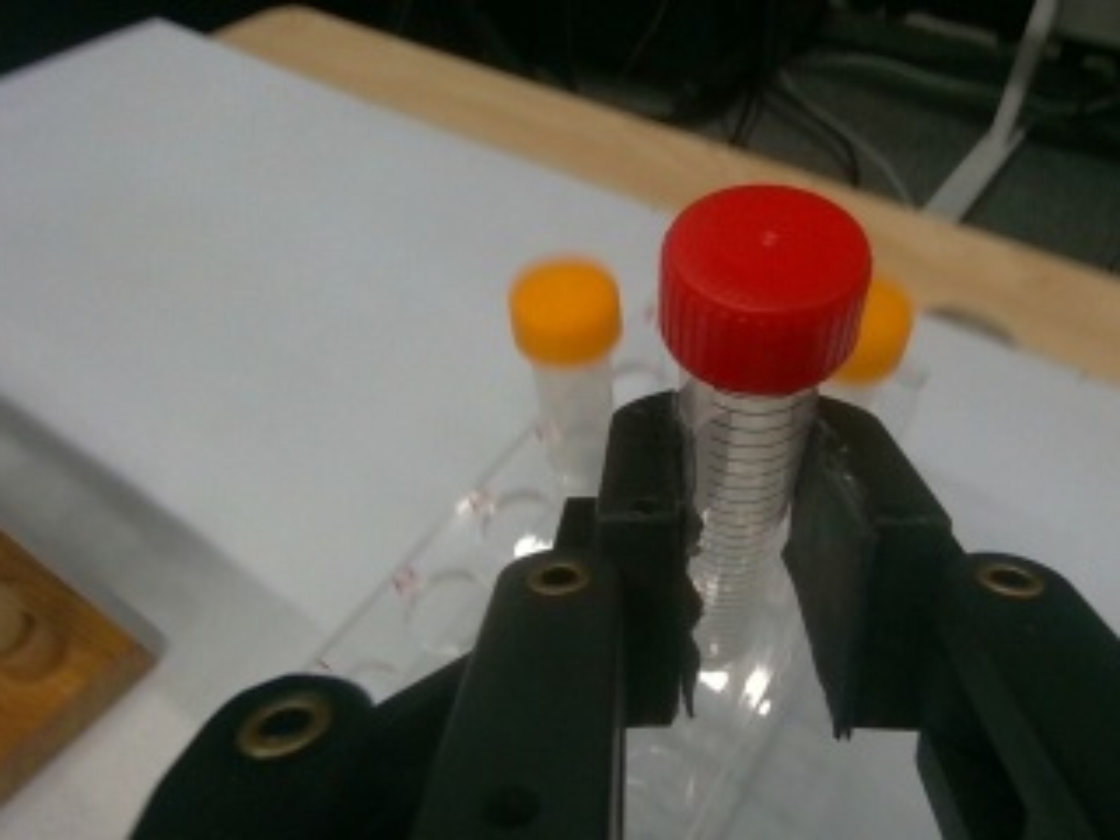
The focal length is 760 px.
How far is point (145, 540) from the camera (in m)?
0.247
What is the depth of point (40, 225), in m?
0.359
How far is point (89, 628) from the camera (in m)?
0.211
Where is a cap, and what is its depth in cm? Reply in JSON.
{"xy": [764, 257], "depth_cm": 6.3}
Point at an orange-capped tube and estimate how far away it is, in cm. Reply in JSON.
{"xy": [565, 292], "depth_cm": 14.2}
